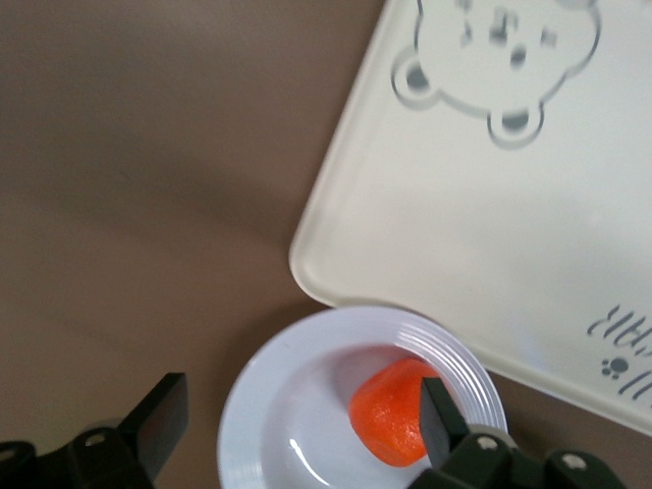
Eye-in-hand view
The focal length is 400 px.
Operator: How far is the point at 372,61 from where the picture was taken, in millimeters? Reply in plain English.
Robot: The z-distance from the camera to the point at 372,61 is 255 millimeters.
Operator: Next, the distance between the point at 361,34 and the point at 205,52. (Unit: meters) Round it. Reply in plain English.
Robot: The Euclidean distance from the point at 361,34 to the point at 205,52 measures 0.11 meters.
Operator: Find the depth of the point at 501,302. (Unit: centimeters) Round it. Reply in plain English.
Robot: The point at 501,302 lies at roughly 29 centimeters from the camera.
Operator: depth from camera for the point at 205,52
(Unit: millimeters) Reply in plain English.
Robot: The distance from the camera to the point at 205,52 is 268 millimeters.
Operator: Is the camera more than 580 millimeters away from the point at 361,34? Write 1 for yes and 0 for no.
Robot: 0
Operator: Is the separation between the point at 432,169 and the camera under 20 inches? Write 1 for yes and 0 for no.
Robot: 1
